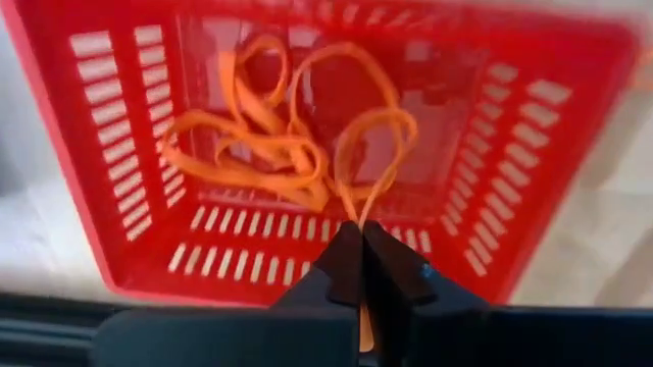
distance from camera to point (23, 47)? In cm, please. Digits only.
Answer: 8
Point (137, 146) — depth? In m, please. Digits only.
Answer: 0.12
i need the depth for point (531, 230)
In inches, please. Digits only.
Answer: 4
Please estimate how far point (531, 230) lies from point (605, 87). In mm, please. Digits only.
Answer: 47
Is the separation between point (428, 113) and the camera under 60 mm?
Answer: no
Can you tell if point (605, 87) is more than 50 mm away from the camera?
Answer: yes
